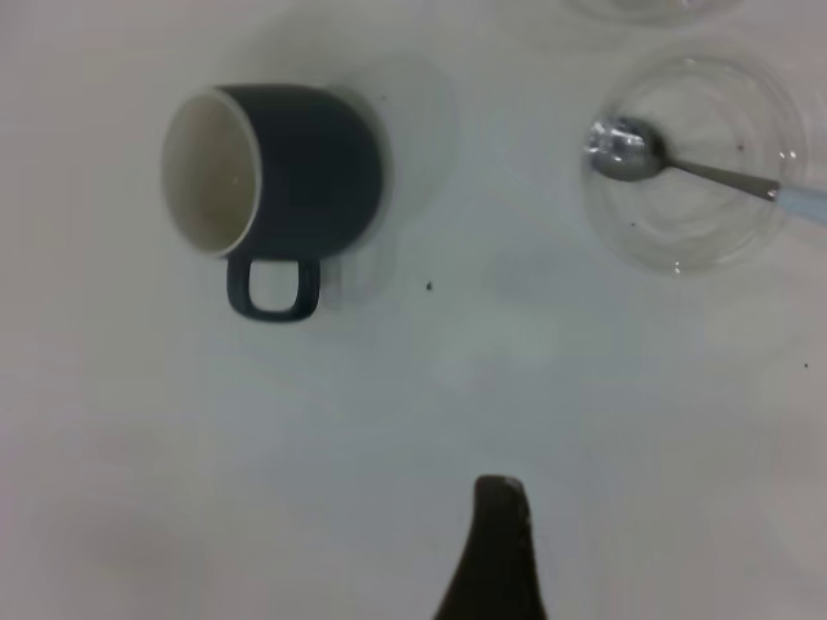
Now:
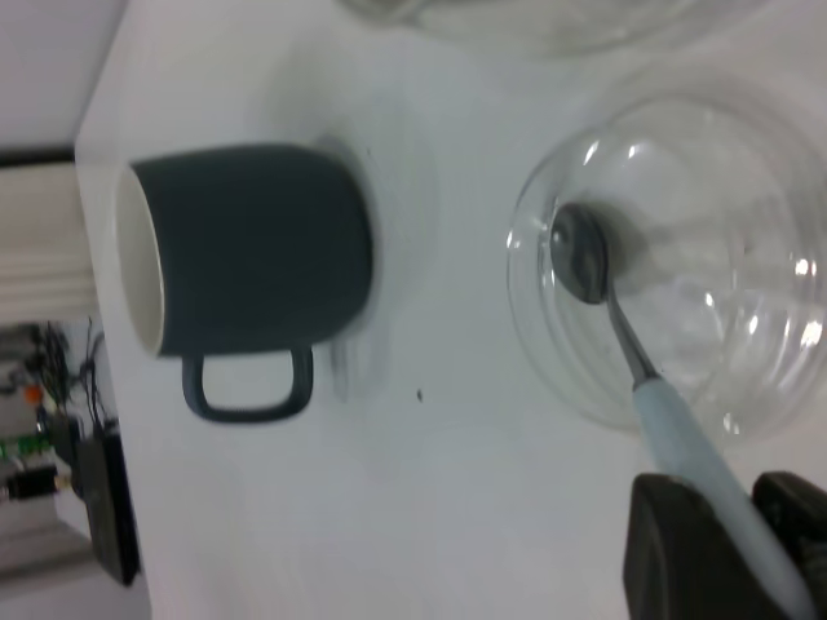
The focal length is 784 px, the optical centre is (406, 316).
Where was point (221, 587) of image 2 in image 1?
[127, 538]
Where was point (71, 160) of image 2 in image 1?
out of view
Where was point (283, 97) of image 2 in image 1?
[274, 58]
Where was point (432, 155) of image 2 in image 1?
[456, 97]
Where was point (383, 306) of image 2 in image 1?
[391, 221]
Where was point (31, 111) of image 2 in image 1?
out of view
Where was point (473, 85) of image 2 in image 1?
[502, 45]
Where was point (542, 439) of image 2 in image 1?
[556, 290]
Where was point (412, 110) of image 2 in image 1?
[437, 64]
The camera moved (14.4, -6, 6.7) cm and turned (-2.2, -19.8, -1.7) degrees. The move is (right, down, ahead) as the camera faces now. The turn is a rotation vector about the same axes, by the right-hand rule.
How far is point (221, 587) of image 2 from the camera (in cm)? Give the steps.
Same point in image 1: (127, 538)
Lens distortion: small
With the camera's turn undone = (127, 538) rotated by (2.2, 19.8, 1.7) degrees = (405, 490)
Parallax in x = 405 - 221 = 184 px
Pixels from centre = 405 - 406 = -1 px
Depth = (focal length * move right - pixels from centre * move ahead) / parallax = (784 * 14.4 - (-1) * 6.7) / 184 = (11289.6 - (-6.7)) / 184 = 11296.3 / 184 = 61.4 cm
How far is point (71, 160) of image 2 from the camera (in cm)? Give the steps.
Same point in image 1: out of view, so can't triangulate
Depth by eye ~ 90.9 cm
